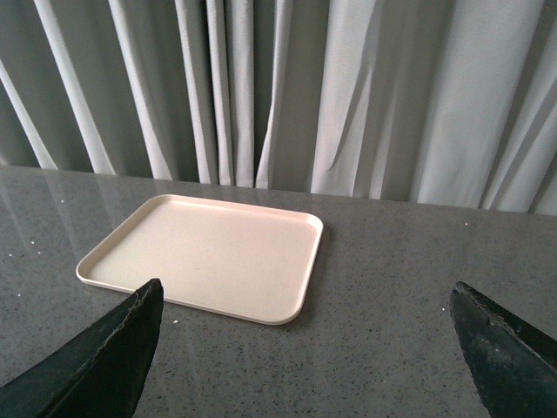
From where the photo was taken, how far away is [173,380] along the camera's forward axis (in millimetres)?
333

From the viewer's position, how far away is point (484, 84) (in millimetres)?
472

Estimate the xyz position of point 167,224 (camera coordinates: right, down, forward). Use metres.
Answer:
(-0.179, 0.018, 0.557)

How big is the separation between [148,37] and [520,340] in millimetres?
634

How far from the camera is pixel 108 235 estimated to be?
53.6 centimetres

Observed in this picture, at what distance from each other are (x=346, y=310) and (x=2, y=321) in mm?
397

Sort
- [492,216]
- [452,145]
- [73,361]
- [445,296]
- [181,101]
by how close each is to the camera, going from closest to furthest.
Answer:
[73,361]
[445,296]
[452,145]
[492,216]
[181,101]

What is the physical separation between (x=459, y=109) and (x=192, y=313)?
46.4 cm

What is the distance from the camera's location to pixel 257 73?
55.2 centimetres

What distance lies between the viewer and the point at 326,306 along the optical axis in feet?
1.356

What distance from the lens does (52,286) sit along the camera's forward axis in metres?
0.442

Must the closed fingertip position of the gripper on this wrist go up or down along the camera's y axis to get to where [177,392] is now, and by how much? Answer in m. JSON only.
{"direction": "down", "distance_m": 0.146}

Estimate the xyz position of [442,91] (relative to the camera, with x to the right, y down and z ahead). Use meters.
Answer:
(0.242, -0.179, 0.508)

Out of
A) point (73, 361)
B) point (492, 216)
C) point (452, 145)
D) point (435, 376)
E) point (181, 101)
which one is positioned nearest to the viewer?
point (73, 361)

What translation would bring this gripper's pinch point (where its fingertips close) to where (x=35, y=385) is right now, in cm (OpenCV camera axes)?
(-5.1, 0.8, -4.0)

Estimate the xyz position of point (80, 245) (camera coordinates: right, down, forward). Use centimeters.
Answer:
(-29.7, 4.8, 51.5)

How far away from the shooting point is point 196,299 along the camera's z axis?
1.381 feet

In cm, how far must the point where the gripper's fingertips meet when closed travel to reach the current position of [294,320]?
31.1

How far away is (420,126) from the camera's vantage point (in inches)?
22.29

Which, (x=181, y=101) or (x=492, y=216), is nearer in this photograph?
(x=492, y=216)

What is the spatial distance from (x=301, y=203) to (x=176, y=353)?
0.339m

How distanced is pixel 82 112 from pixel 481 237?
722 millimetres

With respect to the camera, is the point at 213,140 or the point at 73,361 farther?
the point at 213,140

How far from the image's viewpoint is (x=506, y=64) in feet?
1.468

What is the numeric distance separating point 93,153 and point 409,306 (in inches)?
25.45

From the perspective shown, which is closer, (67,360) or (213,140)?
(67,360)

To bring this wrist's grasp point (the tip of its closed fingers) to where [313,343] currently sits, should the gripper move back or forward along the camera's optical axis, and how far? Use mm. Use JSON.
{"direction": "forward", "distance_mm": 268}
